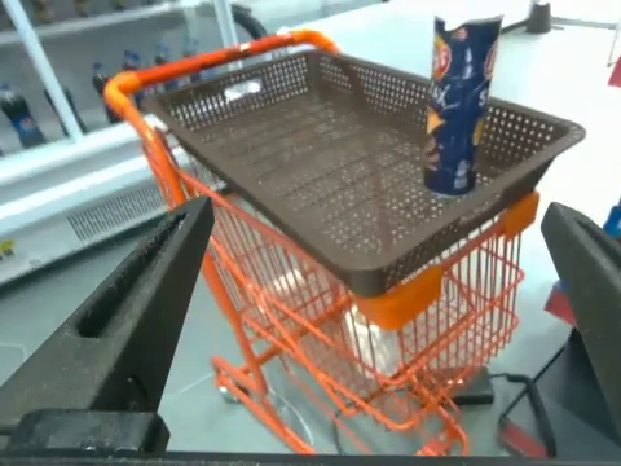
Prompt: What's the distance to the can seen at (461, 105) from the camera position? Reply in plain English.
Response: The camera is 43.5 centimeters from the can seen at (461, 105).

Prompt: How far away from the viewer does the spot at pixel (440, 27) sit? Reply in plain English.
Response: Around 40.1 centimeters.

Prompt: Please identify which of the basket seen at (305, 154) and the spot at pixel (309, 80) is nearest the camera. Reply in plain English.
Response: The basket seen at (305, 154) is nearer the lens.

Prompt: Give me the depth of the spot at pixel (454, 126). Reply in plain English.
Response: Roughly 45.1 centimeters from the viewpoint.

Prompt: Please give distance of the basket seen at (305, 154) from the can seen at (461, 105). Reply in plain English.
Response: Close to 26.4 centimeters.

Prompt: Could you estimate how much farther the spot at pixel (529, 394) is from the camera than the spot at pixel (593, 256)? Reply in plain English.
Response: 88.7 centimeters more distance.

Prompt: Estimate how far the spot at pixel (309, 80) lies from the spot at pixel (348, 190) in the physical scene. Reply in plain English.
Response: Close to 32.5 centimeters.

